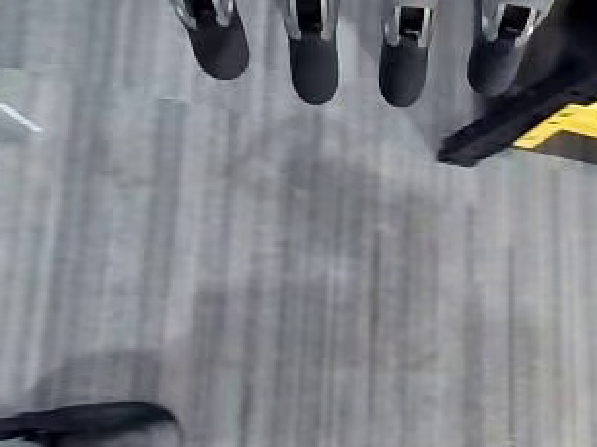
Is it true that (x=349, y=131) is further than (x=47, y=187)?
Yes

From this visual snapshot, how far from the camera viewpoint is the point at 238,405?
65.9 centimetres

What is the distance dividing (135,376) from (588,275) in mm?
588

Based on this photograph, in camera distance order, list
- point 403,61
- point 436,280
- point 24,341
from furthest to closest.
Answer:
1. point 436,280
2. point 24,341
3. point 403,61

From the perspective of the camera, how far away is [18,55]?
673mm

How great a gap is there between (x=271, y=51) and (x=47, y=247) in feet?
1.084

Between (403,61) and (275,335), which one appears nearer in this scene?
(403,61)

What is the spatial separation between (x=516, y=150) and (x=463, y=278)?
0.196 metres

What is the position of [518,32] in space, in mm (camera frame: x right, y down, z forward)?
(68, -59, 181)

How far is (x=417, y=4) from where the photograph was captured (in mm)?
184

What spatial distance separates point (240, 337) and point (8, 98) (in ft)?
1.122

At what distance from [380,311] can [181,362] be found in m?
0.230

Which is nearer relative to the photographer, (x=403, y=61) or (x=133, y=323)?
(x=403, y=61)

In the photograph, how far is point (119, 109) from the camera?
686mm

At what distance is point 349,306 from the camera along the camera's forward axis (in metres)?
0.705

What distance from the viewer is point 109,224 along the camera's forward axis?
66.4 centimetres

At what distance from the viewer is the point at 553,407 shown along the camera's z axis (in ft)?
2.444

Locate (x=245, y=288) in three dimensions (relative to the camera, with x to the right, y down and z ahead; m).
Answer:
(-0.059, 0.073, 0.682)

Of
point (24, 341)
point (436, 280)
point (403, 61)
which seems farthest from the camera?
point (436, 280)

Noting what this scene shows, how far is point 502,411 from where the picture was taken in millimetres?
726

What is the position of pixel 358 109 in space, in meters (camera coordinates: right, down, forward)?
(0.074, -0.142, 0.750)

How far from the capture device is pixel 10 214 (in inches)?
25.42

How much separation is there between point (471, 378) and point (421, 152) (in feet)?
0.955
